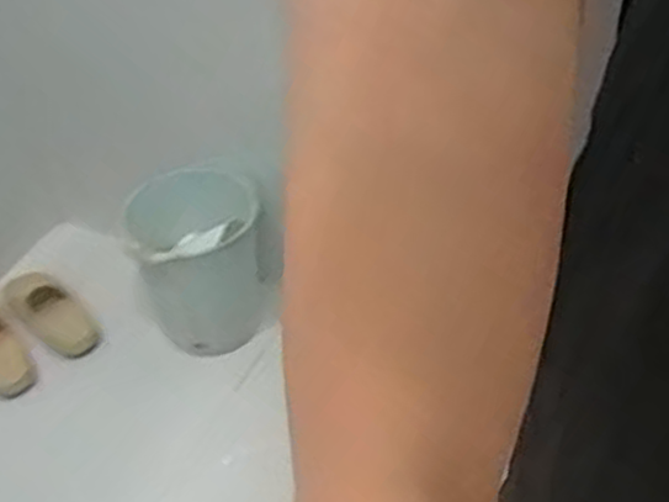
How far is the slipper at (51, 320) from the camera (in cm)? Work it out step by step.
Edges: (16, 276), (91, 352)
Real size parallel to the image plane ≈ 19.8 cm
Size in pixels = √((91 − 16)² + (352 − 276)²) = 107 px
Focal length ≈ 840 px
Depth = focal length × real size / size in pixels = 840 × 19.8 / 107 = 155.4 cm
